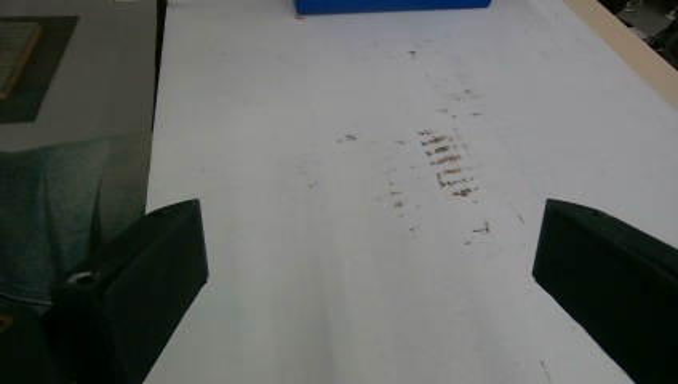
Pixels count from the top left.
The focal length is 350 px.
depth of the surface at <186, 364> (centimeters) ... 19
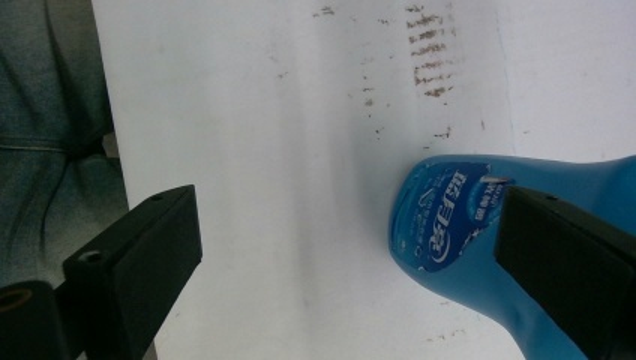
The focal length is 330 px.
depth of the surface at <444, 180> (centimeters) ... 19
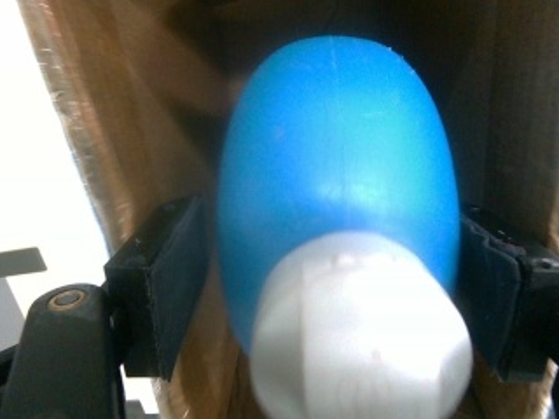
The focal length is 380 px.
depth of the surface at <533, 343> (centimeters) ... 7
